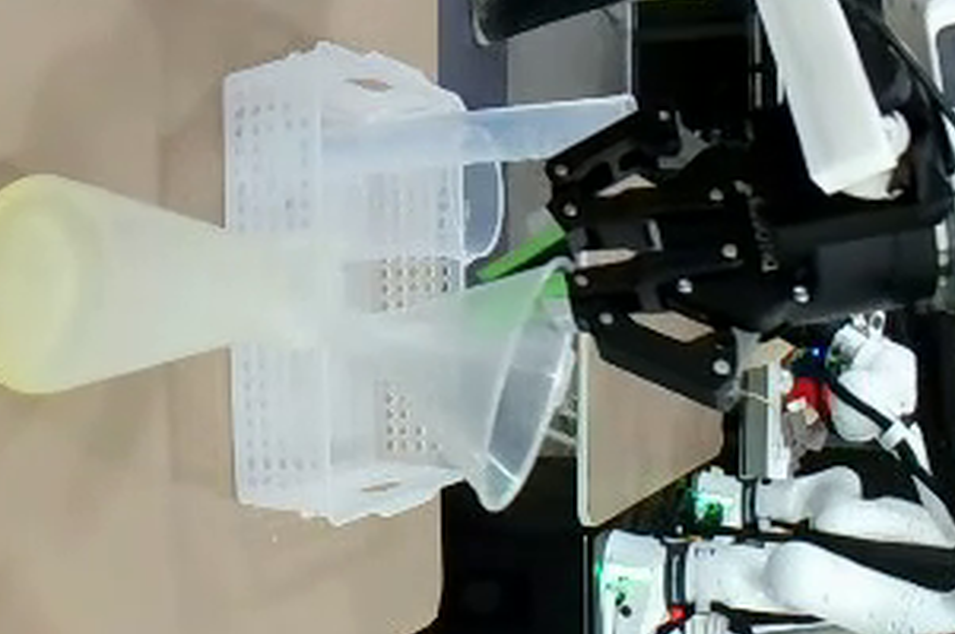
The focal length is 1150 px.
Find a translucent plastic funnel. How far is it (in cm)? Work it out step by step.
Pixel: (477, 356)
Edge pixels: (423, 421), (559, 302)
Apparent size = sqrt((559 - 423)**2 + (421 - 302)**2) = 181 px
Physical size ~ 7.2 cm
Distance from the camera = focal length * physical size / apparent size = 1150 * 7.2 / 181 = 45.7 cm
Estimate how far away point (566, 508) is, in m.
1.964
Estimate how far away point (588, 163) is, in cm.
44.6
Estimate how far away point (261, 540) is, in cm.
73.1
